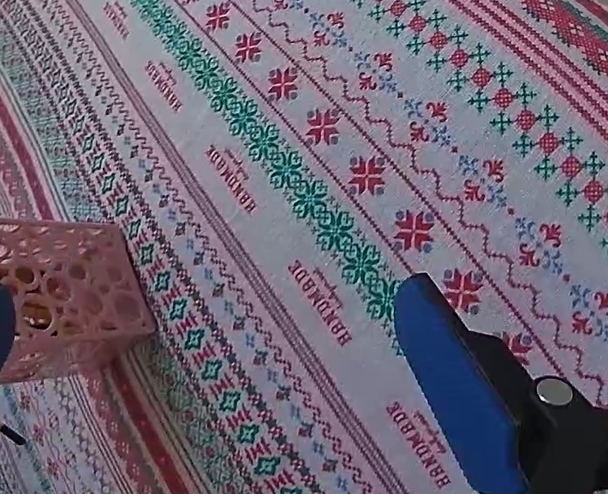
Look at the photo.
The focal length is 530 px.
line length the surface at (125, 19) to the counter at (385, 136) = 0.189 meters
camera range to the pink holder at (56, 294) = 0.231 meters
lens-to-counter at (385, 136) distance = 0.195 meters
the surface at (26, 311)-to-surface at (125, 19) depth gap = 0.068 meters
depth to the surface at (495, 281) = 0.174 meters
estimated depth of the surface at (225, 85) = 0.239 meters
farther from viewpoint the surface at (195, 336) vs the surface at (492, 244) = The surface at (195, 336)
